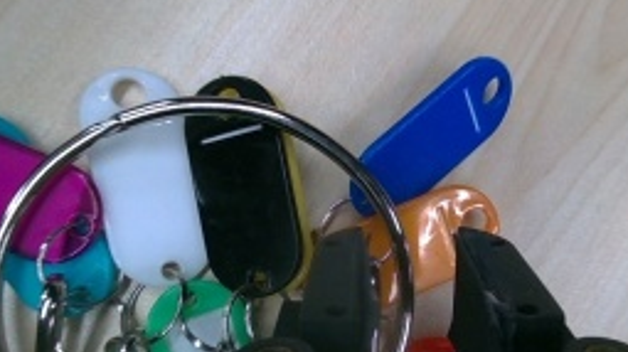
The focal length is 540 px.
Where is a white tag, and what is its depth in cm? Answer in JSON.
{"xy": [139, 190], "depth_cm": 11.3}
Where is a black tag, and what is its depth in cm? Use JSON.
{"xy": [245, 208], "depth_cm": 11.3}
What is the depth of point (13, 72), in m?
0.11
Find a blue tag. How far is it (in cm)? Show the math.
Position in the image: (434, 129)
Edge pixels: (422, 103), (466, 153)
Size in pixels = sqrt((466 - 422)^2 + (153 - 103)^2) = 67 px
Actual size: about 1.5 cm
Depth = focal length * actual size / size in pixels = 540 * 1.5 / 67 = 12.1 cm
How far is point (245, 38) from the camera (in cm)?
12.2
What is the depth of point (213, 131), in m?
0.11
